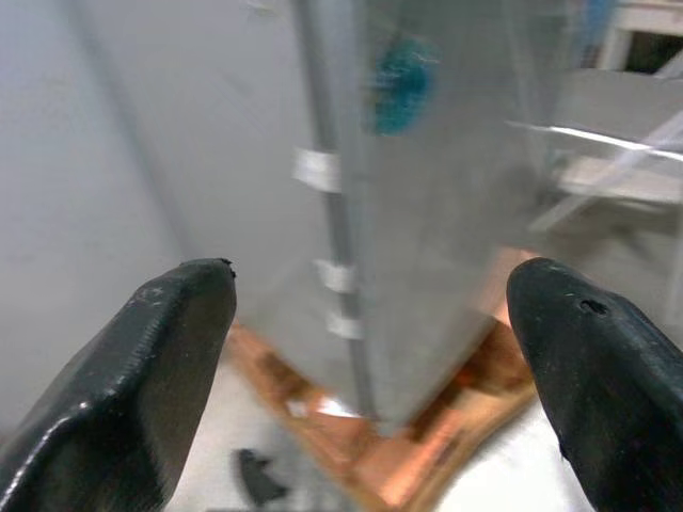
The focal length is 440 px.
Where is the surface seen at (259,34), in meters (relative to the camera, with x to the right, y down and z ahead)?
(-0.062, -0.160, 0.314)

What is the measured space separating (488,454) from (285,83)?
2.465 ft

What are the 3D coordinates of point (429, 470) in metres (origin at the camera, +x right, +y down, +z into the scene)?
(0.140, 0.358, 0.720)

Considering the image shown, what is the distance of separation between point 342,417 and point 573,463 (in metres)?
0.63

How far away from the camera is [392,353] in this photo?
19.12 inches

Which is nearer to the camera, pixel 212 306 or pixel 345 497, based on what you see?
pixel 212 306

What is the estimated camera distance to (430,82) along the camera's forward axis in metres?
0.32

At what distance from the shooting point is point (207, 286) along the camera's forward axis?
0.09 meters

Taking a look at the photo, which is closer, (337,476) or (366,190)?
(366,190)

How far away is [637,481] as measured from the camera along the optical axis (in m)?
0.06

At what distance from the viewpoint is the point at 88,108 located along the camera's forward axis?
1.968ft

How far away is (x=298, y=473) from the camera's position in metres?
0.80

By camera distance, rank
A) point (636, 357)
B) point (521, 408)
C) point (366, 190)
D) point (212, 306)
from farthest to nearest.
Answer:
point (521, 408) > point (366, 190) > point (212, 306) > point (636, 357)

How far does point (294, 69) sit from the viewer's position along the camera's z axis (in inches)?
12.19

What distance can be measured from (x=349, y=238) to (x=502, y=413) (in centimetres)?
58.2

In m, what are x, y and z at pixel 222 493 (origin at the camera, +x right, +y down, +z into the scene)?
(-0.223, 0.433, 0.787)

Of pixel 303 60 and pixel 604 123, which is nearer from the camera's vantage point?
pixel 303 60

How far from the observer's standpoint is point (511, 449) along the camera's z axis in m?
0.80

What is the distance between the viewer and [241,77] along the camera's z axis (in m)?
0.36

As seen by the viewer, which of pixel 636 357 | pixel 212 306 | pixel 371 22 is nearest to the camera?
pixel 636 357

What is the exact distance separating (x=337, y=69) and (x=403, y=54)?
44mm

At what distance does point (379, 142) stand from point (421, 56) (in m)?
0.06

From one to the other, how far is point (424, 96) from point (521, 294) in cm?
25.8
